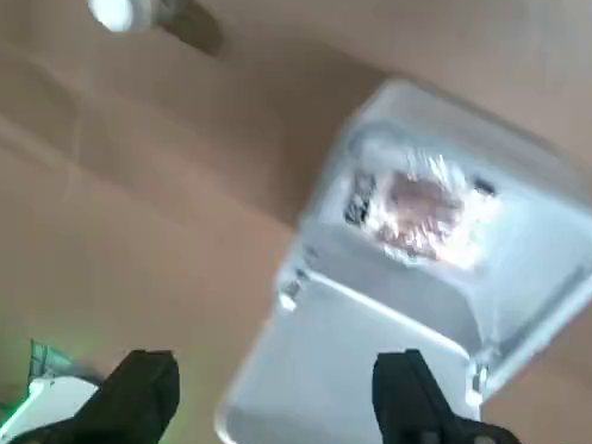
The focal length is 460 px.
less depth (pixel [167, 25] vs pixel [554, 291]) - Pixel [554, 291].
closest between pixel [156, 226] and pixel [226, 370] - Pixel [156, 226].
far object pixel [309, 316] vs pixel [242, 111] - Pixel [242, 111].
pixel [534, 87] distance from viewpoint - 295 millimeters.
